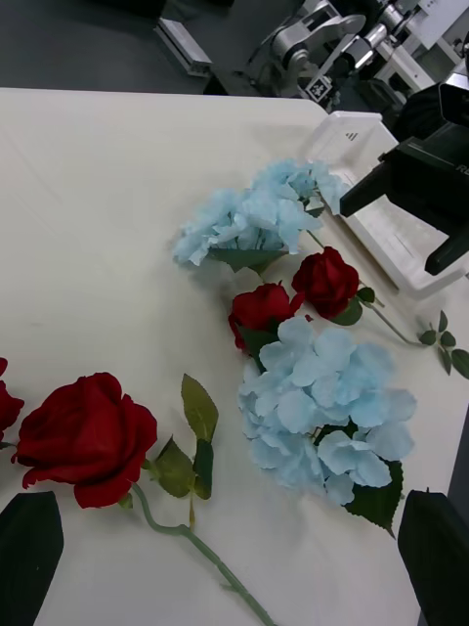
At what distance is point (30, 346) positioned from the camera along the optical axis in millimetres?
307

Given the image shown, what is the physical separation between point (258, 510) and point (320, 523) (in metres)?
0.075

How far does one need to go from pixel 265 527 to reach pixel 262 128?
2.271 feet

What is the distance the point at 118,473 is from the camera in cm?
24.4

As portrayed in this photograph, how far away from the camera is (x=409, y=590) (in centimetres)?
39.0

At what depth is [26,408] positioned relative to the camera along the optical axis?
0.283 m

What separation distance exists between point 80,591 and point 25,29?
2311mm

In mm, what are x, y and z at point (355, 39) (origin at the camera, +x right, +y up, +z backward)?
(593, 1324, -1832)

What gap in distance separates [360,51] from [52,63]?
145.4 centimetres

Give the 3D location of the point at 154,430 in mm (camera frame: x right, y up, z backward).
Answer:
(-56, -84, -274)

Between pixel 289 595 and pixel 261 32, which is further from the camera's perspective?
pixel 261 32

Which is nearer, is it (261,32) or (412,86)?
(412,86)

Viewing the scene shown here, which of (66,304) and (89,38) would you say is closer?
(66,304)

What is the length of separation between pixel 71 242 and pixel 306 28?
6.780 ft

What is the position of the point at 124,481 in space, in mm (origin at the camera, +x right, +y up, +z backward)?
(-68, -106, -239)

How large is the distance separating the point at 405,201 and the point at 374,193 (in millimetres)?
31

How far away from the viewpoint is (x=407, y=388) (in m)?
0.571

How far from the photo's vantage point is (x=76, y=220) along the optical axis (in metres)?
0.394

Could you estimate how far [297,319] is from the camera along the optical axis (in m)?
0.344

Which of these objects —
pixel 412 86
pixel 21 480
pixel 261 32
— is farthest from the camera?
pixel 261 32

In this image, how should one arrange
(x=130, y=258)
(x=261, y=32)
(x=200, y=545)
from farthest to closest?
(x=261, y=32), (x=130, y=258), (x=200, y=545)

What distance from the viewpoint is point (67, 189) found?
1.339 ft

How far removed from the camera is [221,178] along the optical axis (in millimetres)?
582
